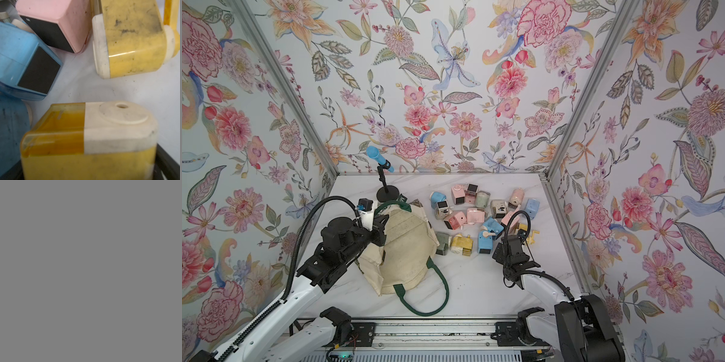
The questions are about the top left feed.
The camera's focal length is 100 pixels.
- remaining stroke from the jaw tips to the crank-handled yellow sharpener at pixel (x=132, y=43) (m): 0.025
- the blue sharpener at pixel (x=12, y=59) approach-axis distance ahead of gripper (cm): 2.1
